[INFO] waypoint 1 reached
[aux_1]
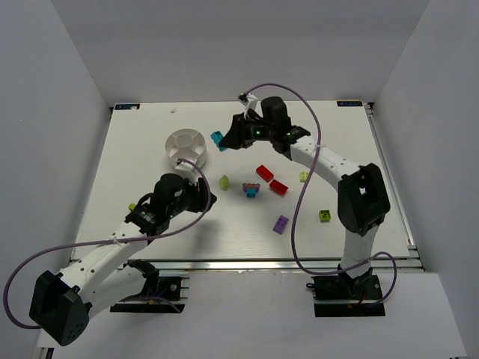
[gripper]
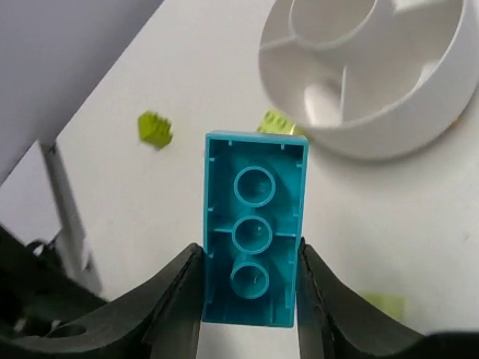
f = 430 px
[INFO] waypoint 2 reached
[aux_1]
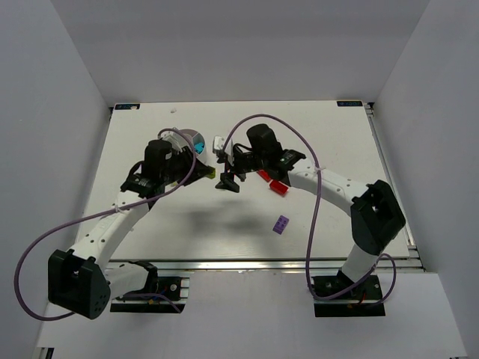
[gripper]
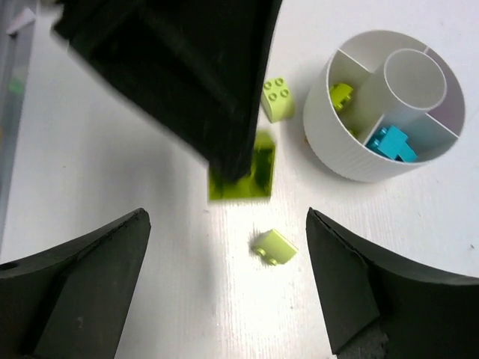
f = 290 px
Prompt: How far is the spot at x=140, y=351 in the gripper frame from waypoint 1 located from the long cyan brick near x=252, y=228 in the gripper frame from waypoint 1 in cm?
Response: 7.1 centimetres

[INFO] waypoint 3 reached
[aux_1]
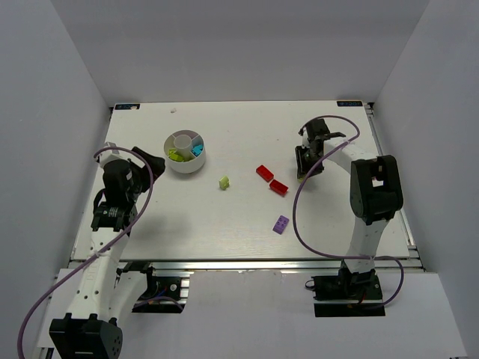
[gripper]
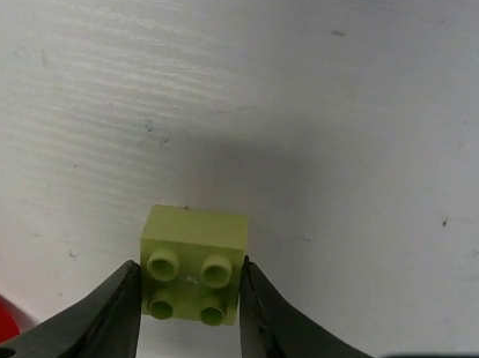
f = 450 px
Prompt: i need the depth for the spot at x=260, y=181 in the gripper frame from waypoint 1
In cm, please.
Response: 13.5 centimetres

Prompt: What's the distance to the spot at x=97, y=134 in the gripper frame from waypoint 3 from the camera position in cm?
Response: 13.9 centimetres

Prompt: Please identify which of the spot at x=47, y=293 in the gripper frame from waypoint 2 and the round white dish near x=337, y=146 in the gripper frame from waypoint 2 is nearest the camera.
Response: the spot at x=47, y=293 in the gripper frame from waypoint 2

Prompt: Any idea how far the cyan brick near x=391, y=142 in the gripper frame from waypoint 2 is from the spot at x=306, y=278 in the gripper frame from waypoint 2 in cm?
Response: 16.6 centimetres

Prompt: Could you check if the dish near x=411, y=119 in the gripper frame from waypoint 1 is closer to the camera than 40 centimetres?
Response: yes

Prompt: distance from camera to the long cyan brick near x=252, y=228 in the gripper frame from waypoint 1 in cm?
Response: 13.9 centimetres

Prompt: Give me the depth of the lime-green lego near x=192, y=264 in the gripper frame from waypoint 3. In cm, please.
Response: 13.3 centimetres

